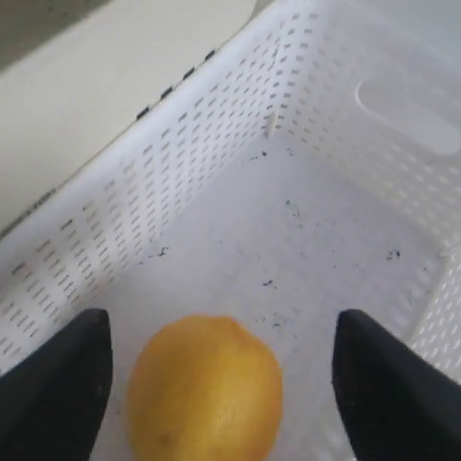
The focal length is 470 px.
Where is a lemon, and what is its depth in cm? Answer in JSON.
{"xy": [205, 394], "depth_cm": 16.1}
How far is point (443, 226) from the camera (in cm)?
24.8
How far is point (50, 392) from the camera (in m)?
0.081
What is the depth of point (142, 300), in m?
0.222
